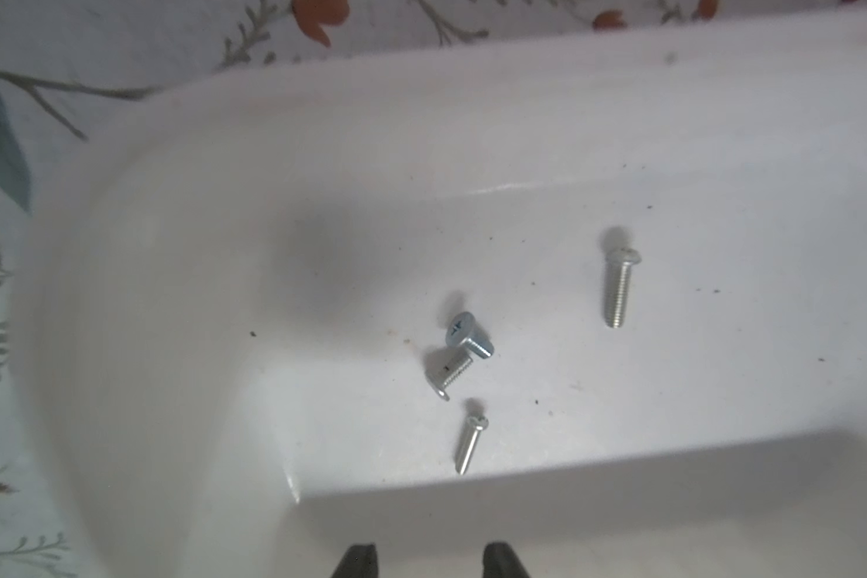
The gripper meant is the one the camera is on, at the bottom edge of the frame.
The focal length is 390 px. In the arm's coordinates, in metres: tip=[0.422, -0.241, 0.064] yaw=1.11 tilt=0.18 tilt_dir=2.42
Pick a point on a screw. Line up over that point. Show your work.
Screw: pixel (622, 258)
Spot straight below the gripper: (435, 461)
Gap right in the picture ≈ 0.056 m
Gap up in the picture ≈ 0.065 m
Picture right, in the arm's axes = (cos(yaw), sin(yaw)) = (cos(1.11), sin(1.11)) = (0.445, 0.896)
Picture up, in the arm's axes = (-sin(yaw), cos(yaw)) = (-0.896, 0.445)
Move = gap right × picture right + gap up × picture up = 0.056 × (0.445, 0.896) + 0.065 × (-0.896, 0.445) = (-0.033, 0.079) m
New position = tip + move = (0.422, -0.241) + (-0.033, 0.079) = (0.389, -0.162) m
Length of the move = √((-0.033)² + 0.079²) = 0.086 m
Lined up before the move (within 0.02 m)? 0.086 ≥ 0.02, so no
